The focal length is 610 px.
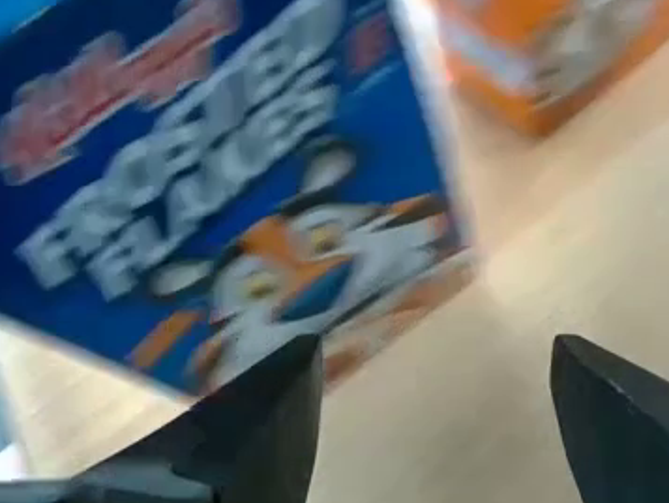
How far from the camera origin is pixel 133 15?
6.5 centimetres

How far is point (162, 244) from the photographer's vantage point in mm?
90

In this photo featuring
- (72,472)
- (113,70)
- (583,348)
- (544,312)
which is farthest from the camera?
(72,472)

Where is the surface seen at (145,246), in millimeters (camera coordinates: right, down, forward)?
(-27, -1, 89)

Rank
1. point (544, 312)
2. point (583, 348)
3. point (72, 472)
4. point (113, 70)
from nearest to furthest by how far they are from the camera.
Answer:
point (113, 70) → point (583, 348) → point (544, 312) → point (72, 472)

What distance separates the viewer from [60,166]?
7.2 centimetres

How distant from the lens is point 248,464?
67mm

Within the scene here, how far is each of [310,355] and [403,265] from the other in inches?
1.76

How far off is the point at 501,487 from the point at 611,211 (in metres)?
0.077

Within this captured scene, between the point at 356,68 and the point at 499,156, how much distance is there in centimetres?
9.9

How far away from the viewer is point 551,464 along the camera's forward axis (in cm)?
13.6

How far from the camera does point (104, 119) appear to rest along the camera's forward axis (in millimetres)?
71

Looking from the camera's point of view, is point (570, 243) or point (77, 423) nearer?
point (570, 243)

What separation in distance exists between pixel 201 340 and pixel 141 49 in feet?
0.194

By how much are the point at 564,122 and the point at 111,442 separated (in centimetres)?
15.9

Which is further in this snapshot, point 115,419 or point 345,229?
point 115,419

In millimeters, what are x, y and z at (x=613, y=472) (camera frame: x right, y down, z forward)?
(38, 30, 79)

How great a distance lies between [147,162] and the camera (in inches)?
3.10

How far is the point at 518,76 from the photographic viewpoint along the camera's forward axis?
151mm

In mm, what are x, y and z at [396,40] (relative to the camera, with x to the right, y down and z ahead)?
(9, -30, 87)

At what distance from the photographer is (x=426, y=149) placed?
110 mm
